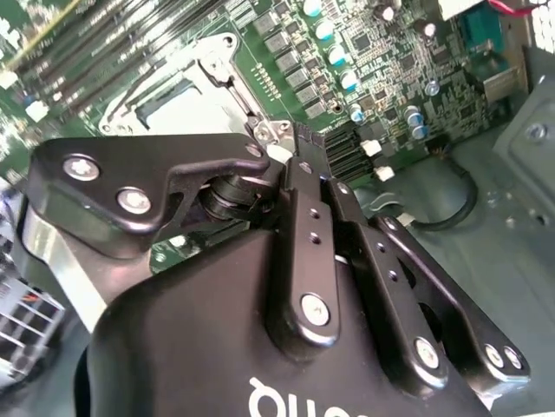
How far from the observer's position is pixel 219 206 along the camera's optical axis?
0.372 feet

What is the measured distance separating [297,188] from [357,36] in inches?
4.32

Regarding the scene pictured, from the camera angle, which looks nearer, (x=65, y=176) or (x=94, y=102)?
(x=65, y=176)

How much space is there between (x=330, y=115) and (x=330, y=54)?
0.038 metres

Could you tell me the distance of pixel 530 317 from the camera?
129 millimetres

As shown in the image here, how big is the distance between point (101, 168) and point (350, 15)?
0.150 metres

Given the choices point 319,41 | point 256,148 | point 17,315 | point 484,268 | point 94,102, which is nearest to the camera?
point 256,148

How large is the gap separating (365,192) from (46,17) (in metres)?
0.208

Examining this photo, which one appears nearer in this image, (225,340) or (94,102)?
(225,340)

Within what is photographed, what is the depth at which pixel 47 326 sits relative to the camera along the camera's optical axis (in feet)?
0.988

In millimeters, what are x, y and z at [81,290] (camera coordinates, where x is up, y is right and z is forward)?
(-17, -39, 69)

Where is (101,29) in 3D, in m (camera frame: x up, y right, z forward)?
(0.092, -0.090, 0.175)

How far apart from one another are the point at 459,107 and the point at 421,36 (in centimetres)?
4.9

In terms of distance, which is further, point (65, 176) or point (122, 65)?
point (122, 65)

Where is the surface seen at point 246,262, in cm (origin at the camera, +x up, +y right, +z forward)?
(-1.3, -0.7, 7.9)

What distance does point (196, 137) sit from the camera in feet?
0.347

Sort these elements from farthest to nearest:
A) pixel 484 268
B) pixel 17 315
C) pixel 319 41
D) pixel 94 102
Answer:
pixel 17 315, pixel 94 102, pixel 319 41, pixel 484 268

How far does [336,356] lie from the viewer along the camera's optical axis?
0.229 feet

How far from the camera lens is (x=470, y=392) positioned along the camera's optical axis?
0.262 ft

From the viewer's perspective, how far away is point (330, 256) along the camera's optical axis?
3.38 inches

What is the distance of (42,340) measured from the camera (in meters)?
0.299

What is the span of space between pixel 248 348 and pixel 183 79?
0.550 feet

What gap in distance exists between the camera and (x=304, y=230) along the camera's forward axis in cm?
8.9
